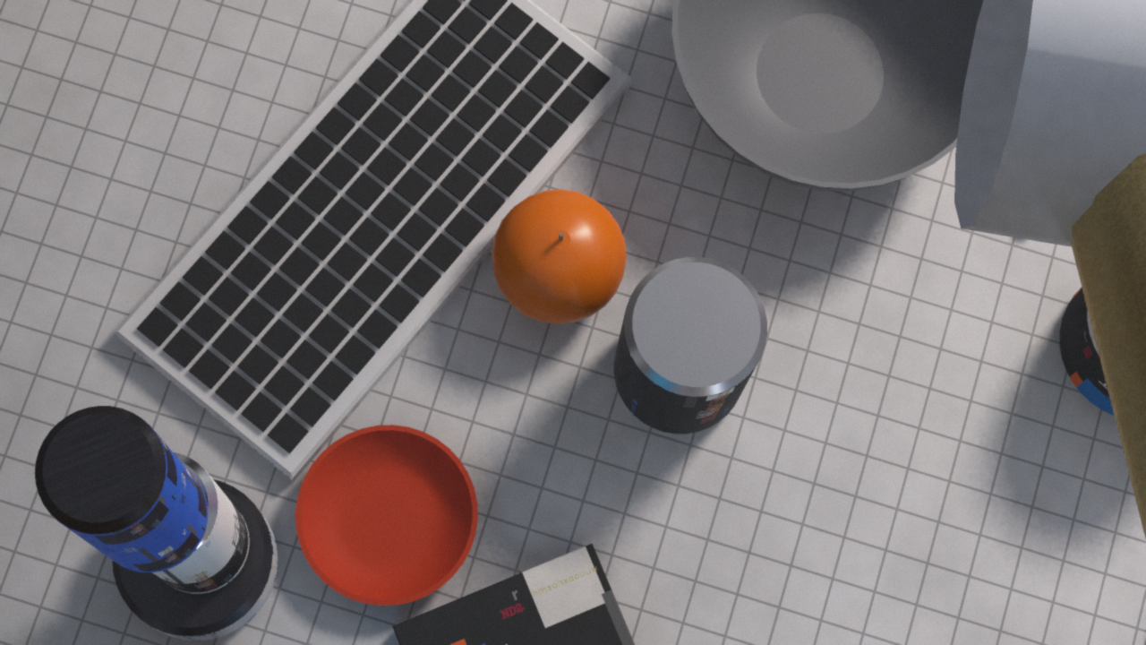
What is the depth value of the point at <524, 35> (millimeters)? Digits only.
1201
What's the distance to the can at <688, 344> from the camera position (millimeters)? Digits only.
1061
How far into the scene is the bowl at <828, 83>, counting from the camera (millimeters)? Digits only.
1211
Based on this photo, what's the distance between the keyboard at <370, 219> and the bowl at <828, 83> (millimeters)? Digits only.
278
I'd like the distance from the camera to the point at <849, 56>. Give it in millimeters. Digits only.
1215
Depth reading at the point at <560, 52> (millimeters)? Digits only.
1196
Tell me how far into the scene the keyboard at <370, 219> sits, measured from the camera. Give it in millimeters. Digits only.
1172
